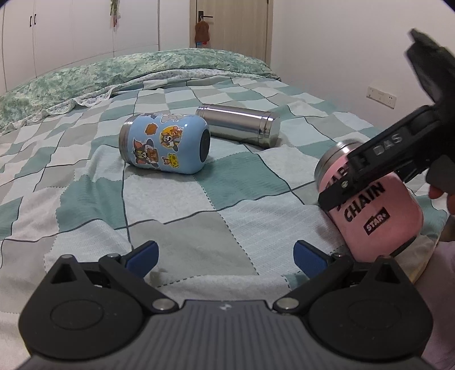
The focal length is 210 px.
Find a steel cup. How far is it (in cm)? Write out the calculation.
Location: (242, 125)
Edges: (233, 140), (241, 107)
Size in pixels = sqrt((241 - 233)^2 + (140 - 107)^2) = 34 px
True size ≈ 6.0 cm
Distance = focal length * true size / size in pixels = 210 * 6.0 / 34 = 37.1 cm
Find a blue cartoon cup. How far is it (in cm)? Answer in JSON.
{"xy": [168, 143], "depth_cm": 24.3}
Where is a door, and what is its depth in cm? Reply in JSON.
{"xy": [230, 22], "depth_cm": 165.3}
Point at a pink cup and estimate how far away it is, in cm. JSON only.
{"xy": [378, 216], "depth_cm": 13.4}
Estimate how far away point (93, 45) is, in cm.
129.2
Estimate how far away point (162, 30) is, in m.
1.484
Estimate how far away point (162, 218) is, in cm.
21.1
